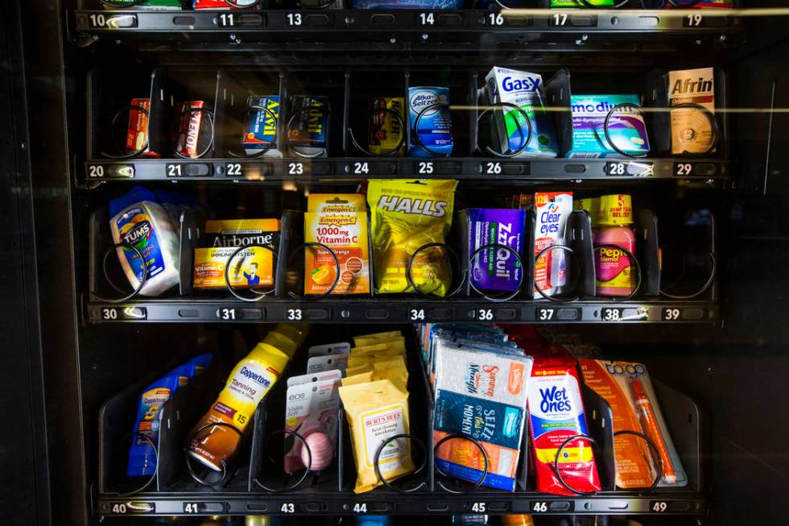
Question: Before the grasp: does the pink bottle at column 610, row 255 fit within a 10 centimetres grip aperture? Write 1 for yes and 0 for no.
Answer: 1

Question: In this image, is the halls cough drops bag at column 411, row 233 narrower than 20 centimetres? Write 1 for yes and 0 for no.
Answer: 1

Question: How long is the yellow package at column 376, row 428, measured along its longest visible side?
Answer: It comes to about 11.7 centimetres.

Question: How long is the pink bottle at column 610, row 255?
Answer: around 11.9 centimetres

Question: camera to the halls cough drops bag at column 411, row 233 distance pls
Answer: 68.7 centimetres or so.

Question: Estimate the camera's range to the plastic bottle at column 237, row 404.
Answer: It's roughly 69.0 centimetres from the lens.

